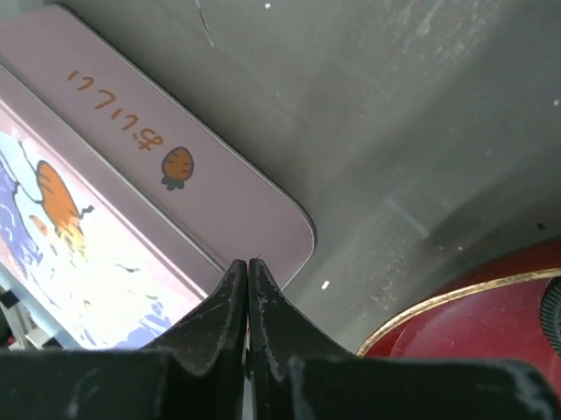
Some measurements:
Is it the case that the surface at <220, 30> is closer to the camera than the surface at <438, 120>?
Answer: no
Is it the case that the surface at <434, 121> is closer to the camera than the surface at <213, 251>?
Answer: yes
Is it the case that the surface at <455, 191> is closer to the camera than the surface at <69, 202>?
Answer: yes
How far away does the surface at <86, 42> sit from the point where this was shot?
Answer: Around 7.5 in.
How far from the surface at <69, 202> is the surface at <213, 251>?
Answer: That's roughly 2.6 in.
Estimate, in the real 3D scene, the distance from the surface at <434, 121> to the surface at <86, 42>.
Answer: Best guess: 6.1 in.
